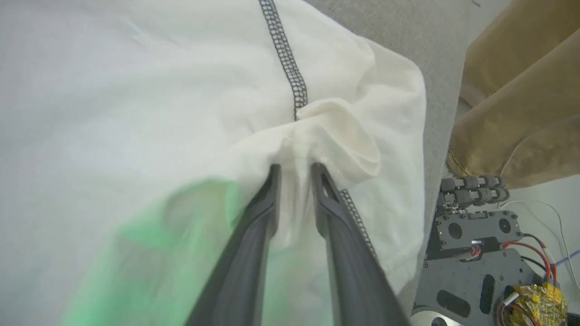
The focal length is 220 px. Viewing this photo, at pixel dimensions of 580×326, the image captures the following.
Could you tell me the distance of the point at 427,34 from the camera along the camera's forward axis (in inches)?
7.30

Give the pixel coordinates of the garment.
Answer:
(135, 113)

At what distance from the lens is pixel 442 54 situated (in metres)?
0.185

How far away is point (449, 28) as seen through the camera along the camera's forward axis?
192 mm

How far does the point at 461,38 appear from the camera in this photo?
0.640 ft
